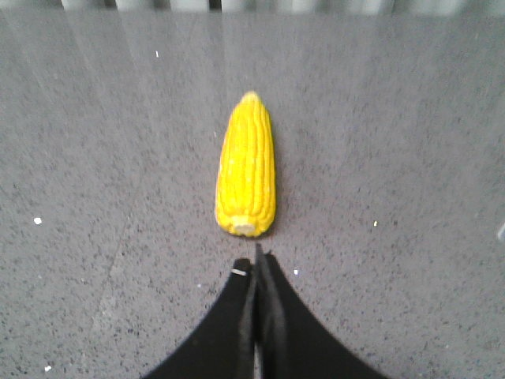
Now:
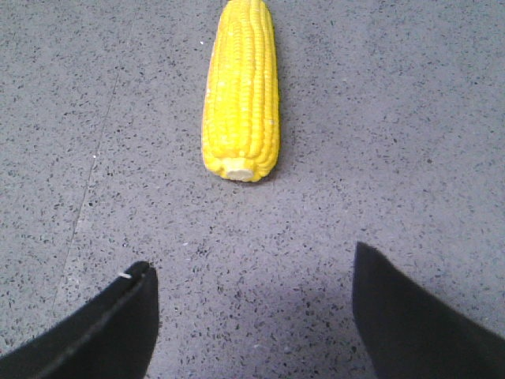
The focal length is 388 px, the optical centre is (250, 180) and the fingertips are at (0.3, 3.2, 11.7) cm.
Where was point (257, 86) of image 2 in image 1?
[258, 164]
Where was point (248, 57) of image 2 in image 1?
[252, 143]
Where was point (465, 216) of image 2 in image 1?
[426, 266]
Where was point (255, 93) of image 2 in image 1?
[257, 169]
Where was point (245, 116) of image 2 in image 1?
[249, 185]
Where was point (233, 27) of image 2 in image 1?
[240, 122]
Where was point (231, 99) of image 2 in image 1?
[239, 173]
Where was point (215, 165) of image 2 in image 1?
[225, 221]
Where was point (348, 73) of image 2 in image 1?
[329, 157]
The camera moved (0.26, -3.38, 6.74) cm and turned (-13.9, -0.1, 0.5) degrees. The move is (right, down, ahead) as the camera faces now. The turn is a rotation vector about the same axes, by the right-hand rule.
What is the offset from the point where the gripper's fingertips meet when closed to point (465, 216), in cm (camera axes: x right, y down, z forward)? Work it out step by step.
Same point in image 1: (426, 266)
Lens distortion: small
Corrected for the turn = (426, 266) rotated by (13.9, 0.1, -0.5) degrees = (423, 169)
Parallax in y = 169 - 216 = -47 px
Pixels from centre = 169 - 180 = -11 px
Depth = (focal length · move down - pixels from centre · move ahead) / parallax = (388 · (-3.38) - (-11) · 6.74) / (-47) = (-1311.44 - (-74.14)) / (-47) = -1237.3 / (-47) = 26.3 cm
Right of the camera = (x - centre x) · depth / focal length = (465 - 250) · 26.3 / 388 = 14.6 cm
Down from the camera = (y - centre y) · depth / focal length = (216 - 180) · 26.3 / 388 = 2.4 cm
From the fingertips = (right, down, depth) - fingertips = (14.6, 2.4, 26.3) - (0.3, 3.2, 11.7) = (14.3, -0.8, 14.6) cm
Between the fingers? no
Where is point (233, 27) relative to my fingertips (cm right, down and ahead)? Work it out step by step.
Same point in image 1: (240, 122)
Lens distortion: small
Corrected for the turn = (240, 122) rotated by (13.9, 0.1, -0.5) degrees = (239, 20)
Parallax in y = 20 - 27 = -7 px, too small to triangulate
Estimated depth ≈ 28.6 cm
Right of the camera = (x - centre x) · depth / focal length = (233 - 250) · 28.6 / 388 = -1.3 cm
Down from the camera = (y - centre y) · depth / focal length = (27 - 180) · 28.6 / 388 = -11.3 cm
From the fingertips = (right, down, depth) - fingertips = (-1.3, -11.3, 28.6) - (0.3, 3.2, 11.7) = (-1.6, -14.5, 16.9) cm
Between the fingers? no
